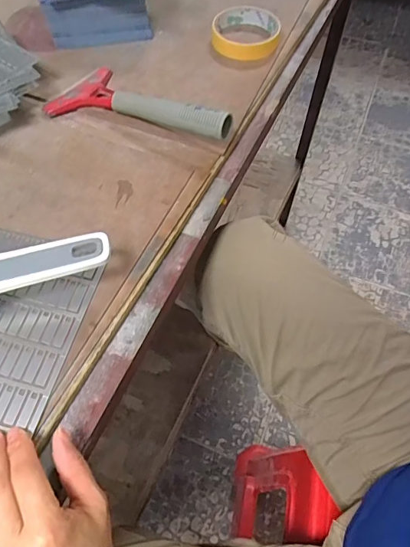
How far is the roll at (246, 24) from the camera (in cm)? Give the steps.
Edge pixels: (211, 32), (281, 32)
True size ≈ 8.9 cm
Size in the image = 281 − 211 = 70 px
Focal length ≈ 430 px
Distance = focal length × true size ÷ size in the image = 430 × 8.9 ÷ 70 = 54.7 cm
